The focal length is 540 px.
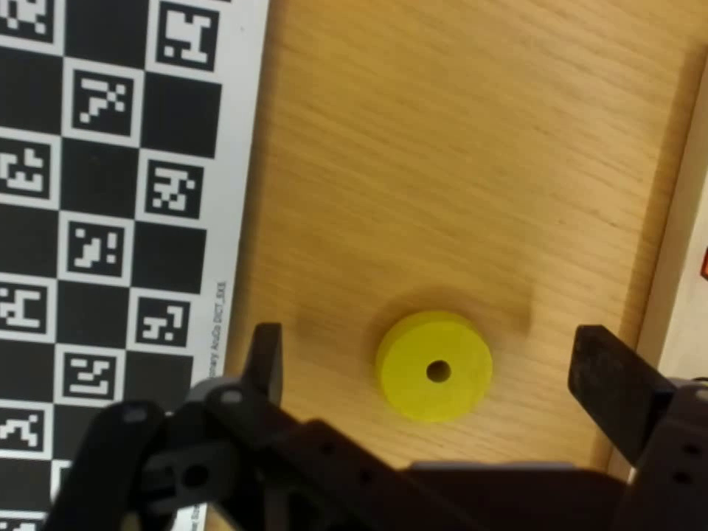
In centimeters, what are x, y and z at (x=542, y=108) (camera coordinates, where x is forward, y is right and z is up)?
(15.9, 5.4, 4.5)

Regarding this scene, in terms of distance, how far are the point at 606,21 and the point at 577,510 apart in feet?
0.43

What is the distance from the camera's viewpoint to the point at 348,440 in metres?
0.09

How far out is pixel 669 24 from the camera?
15.6 cm

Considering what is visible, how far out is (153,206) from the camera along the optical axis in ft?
0.49

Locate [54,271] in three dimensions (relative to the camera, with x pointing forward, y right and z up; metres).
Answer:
(0.149, -0.085, -0.002)

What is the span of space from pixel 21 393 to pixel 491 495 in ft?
0.46

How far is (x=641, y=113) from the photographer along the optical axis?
0.16m

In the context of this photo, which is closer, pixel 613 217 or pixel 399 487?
pixel 399 487

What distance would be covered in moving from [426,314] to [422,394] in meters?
0.03

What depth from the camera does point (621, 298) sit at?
17.9 cm

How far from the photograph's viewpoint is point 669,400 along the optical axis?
0.12m

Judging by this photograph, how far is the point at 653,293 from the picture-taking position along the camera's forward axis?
176 mm

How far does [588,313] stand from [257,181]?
114 millimetres

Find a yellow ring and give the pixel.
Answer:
(436, 369)

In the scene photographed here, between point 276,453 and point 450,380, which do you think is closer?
point 276,453

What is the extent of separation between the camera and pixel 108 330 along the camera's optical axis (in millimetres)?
156
